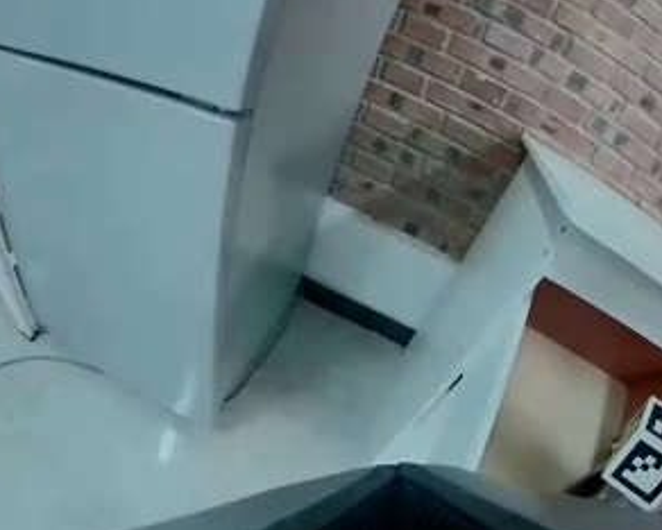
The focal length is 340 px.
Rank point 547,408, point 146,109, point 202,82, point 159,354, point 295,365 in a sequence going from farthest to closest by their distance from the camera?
1. point 295,365
2. point 159,354
3. point 547,408
4. point 146,109
5. point 202,82

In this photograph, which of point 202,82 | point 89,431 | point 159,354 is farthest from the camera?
point 89,431

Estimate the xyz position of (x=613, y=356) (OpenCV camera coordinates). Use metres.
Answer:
(0.434, 0.136, 0.408)

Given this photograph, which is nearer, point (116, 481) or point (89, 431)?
point (116, 481)

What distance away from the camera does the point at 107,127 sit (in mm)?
361

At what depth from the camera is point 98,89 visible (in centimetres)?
33.6

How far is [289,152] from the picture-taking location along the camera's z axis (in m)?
0.507

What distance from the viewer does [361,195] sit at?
0.969 meters

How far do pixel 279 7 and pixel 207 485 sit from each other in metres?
0.827

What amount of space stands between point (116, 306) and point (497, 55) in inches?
36.40

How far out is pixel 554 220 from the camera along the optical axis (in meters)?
0.348

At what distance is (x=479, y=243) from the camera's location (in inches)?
29.81

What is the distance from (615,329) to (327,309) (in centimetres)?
86.0

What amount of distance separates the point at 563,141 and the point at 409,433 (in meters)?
0.752

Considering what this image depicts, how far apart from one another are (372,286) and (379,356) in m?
0.223

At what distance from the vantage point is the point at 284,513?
0.073 meters

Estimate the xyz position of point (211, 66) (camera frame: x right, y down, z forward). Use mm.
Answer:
(-112, -181, 294)

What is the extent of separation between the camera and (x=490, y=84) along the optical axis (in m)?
0.706

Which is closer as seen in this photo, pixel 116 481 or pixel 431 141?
pixel 116 481

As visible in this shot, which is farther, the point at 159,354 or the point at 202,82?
the point at 159,354

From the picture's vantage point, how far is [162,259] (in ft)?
1.475

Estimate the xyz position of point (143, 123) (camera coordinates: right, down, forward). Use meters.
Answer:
(-0.201, -0.152, 0.344)

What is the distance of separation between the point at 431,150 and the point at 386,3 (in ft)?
1.210
